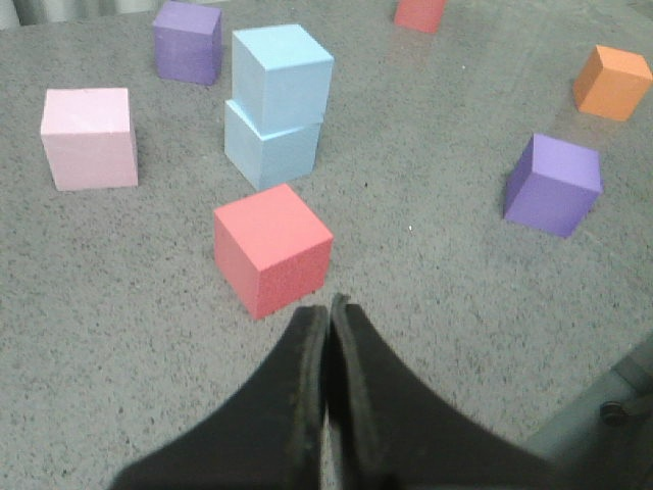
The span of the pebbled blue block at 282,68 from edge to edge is 3.2 in.
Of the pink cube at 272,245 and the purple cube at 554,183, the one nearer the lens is the pink cube.
